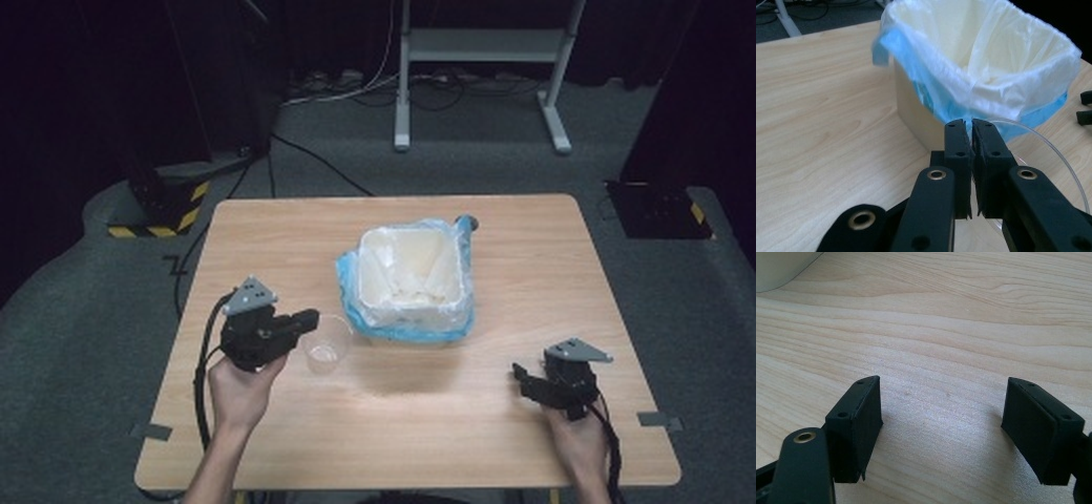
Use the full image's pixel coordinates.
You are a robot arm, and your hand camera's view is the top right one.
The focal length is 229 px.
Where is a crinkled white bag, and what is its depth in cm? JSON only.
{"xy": [985, 47], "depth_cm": 32.1}
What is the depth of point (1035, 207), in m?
0.058
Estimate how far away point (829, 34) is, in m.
0.431
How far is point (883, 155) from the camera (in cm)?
28.6
